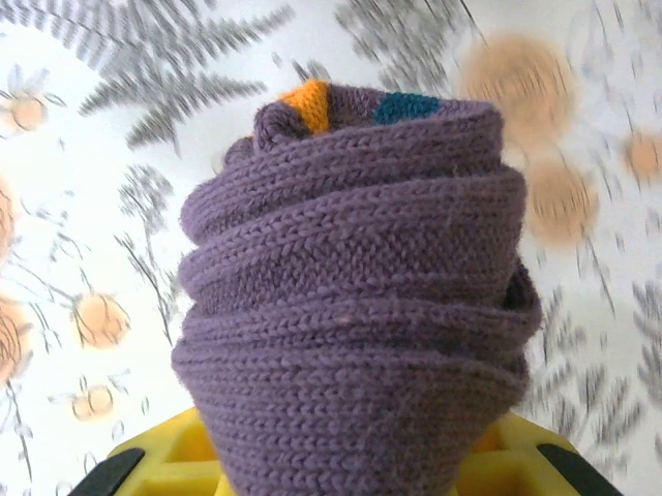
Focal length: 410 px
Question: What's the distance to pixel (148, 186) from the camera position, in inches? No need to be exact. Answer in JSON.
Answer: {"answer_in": 5}

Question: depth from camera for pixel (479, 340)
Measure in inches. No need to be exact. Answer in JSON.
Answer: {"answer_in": 2}

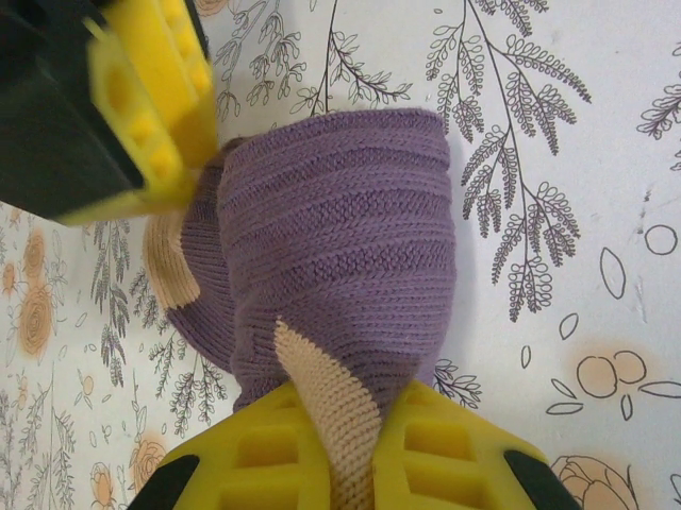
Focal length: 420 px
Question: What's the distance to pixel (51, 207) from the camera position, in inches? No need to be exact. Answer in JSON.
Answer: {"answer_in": 5}

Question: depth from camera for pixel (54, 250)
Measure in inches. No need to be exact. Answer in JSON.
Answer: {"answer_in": 10}

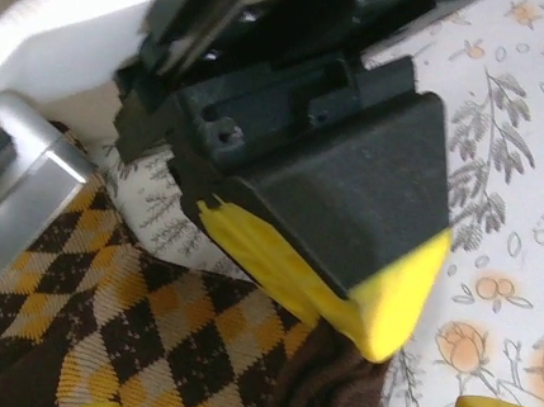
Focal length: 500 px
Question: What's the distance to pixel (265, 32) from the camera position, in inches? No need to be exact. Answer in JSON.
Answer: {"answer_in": 4}

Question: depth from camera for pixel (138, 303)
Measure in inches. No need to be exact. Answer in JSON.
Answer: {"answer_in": 8}

